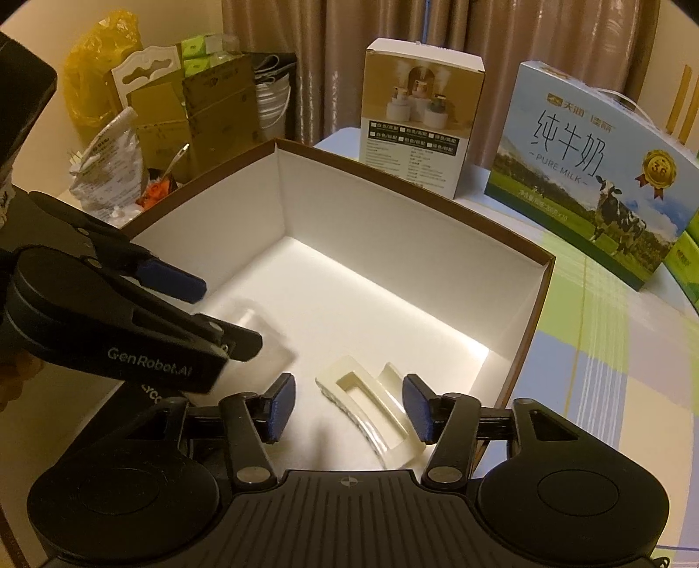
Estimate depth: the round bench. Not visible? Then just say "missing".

missing

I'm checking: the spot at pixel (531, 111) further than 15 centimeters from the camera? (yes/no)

yes

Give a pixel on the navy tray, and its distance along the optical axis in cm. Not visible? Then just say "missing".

missing

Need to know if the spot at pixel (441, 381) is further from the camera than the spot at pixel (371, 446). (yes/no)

yes

